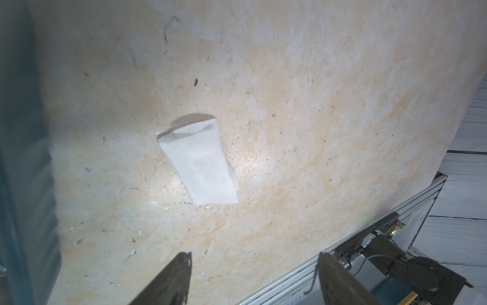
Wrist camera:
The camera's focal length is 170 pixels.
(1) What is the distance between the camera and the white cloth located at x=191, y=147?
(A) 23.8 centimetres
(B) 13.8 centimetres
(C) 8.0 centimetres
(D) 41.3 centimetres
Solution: B
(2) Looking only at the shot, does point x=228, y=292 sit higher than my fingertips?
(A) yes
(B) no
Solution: B
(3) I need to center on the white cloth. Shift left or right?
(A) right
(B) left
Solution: B
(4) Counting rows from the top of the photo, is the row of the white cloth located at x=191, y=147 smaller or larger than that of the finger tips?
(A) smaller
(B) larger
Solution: A
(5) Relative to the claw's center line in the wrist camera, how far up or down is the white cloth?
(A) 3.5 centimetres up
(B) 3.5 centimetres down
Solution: A
